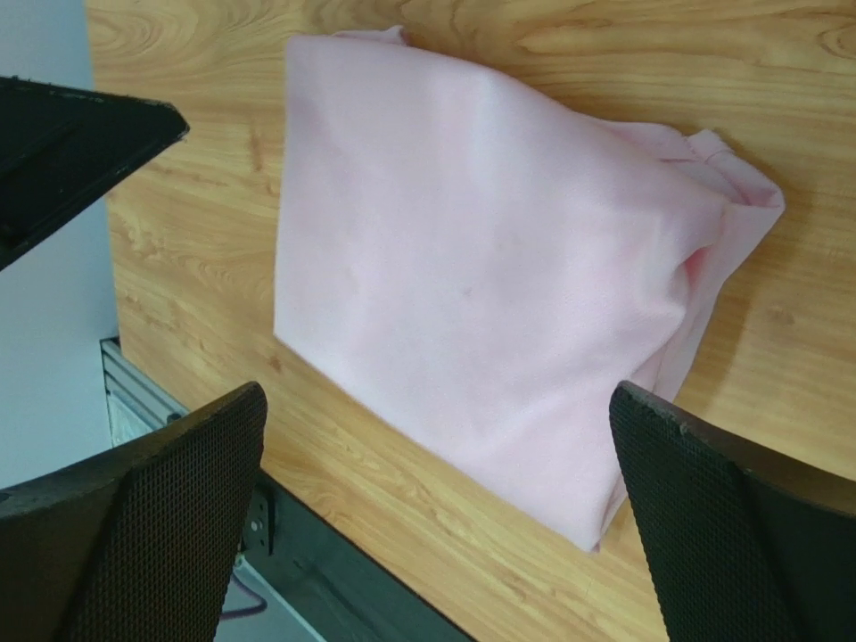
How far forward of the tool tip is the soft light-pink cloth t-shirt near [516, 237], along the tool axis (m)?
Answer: To be level with the soft light-pink cloth t-shirt near [516, 237], the gripper must still advance 0.095 metres.
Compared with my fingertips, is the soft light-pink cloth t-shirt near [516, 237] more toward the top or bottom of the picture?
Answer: The soft light-pink cloth t-shirt near [516, 237] is closer to the top edge than the fingertips.
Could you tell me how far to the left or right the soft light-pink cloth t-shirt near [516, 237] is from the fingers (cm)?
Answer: The horizontal offset in the image from the tool tip to the soft light-pink cloth t-shirt near [516, 237] is 3.0 centimetres to the right.
